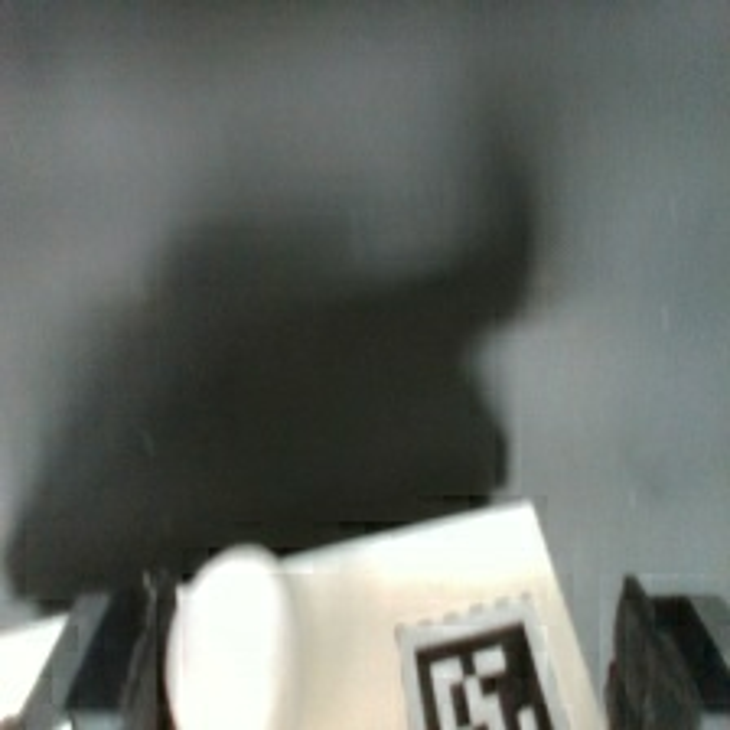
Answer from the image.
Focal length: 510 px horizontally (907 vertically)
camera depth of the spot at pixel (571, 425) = 0.11 m
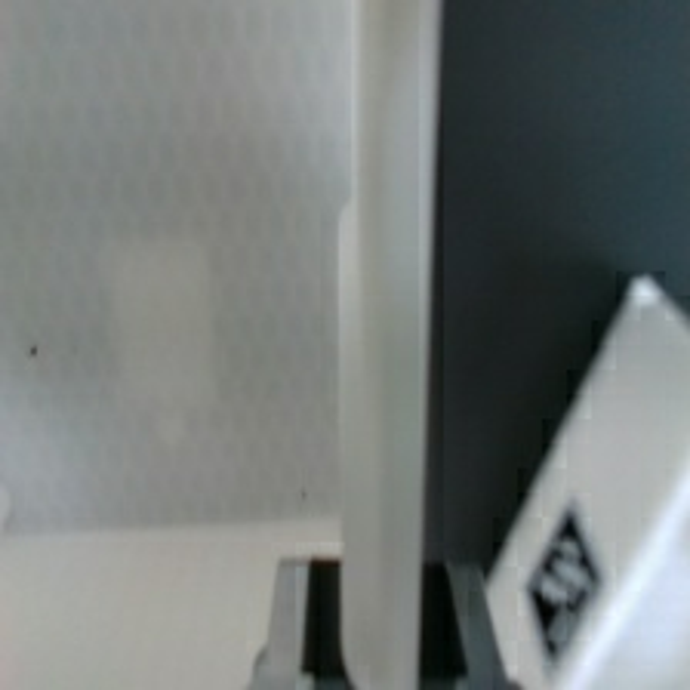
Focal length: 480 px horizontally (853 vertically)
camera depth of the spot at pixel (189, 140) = 0.12 m
